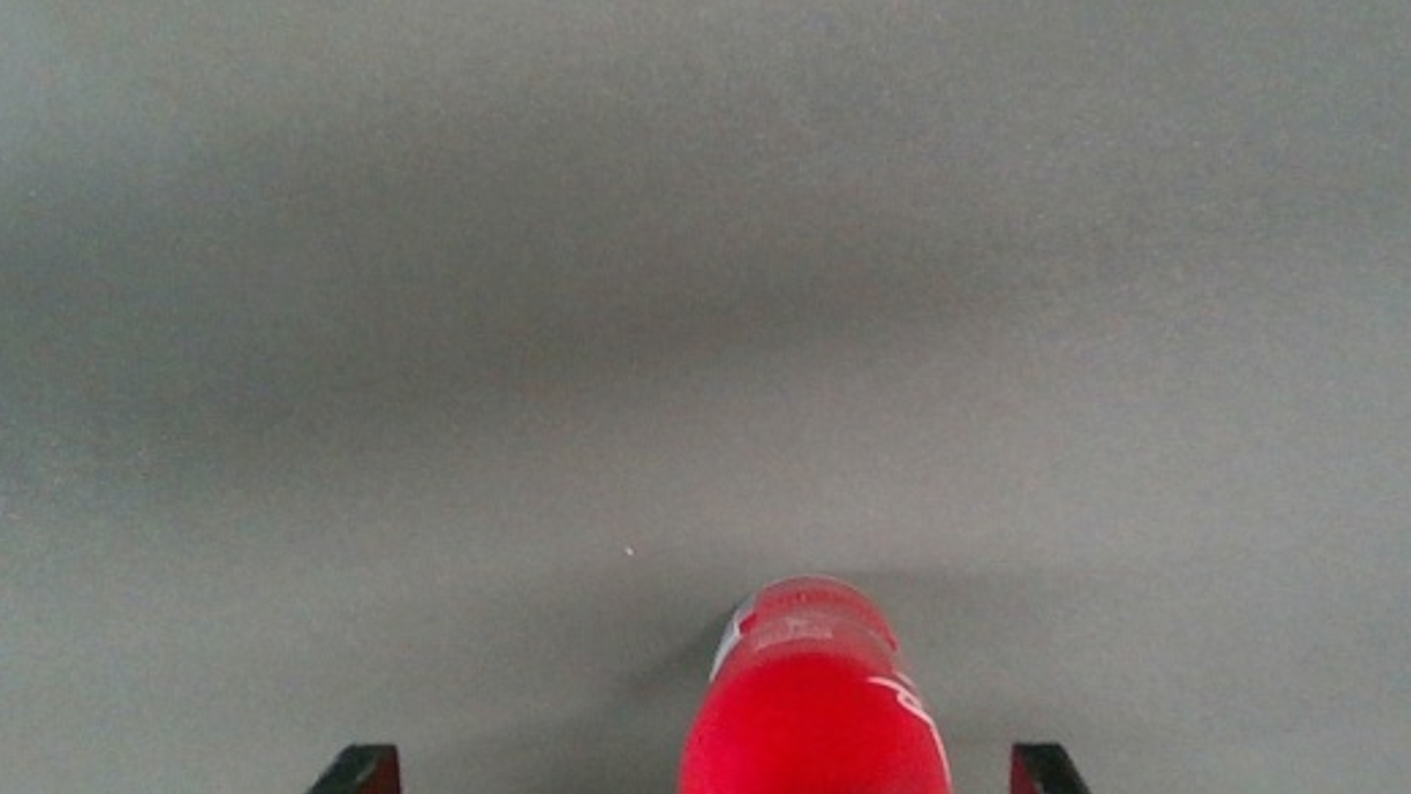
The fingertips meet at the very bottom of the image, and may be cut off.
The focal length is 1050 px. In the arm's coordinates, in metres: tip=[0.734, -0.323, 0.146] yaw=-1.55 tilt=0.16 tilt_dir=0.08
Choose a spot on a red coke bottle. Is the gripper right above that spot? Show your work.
Red coke bottle: at (816, 762)
Where the gripper would land: (713, 693)
Gap right in the picture ≈ 0.019 m
Gap up in the picture ≈ -0.005 m
Picture right, in the arm's axes = (cos(yaw), sin(yaw)) = (cos(-1.55), sin(-1.55)) = (0.021, -1.000)
Picture up, in the arm's axes = (-sin(yaw), cos(yaw)) = (1.000, 0.021)
Move = gap right · picture right + gap up · picture up = 0.019 · (0.021, -1.000) + (-0.005) · (1.000, 0.021) = (-0.005, -0.019) m
New position = tip + move = (0.734, -0.323) + (-0.005, -0.019) = (0.729, -0.342) m
Distance to move = √((-0.005)² + (-0.019)²) = 0.01965 m
Lined up (within 0.02 m)? 0.01965 < 0.02, so yes
